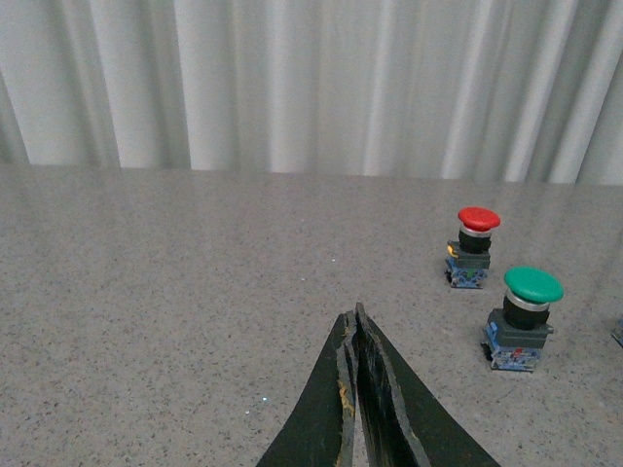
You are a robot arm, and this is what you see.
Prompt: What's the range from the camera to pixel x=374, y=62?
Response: 23.6 inches

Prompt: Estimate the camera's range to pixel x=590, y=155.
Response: 26.2 inches

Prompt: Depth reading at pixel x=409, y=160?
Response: 26.7 inches

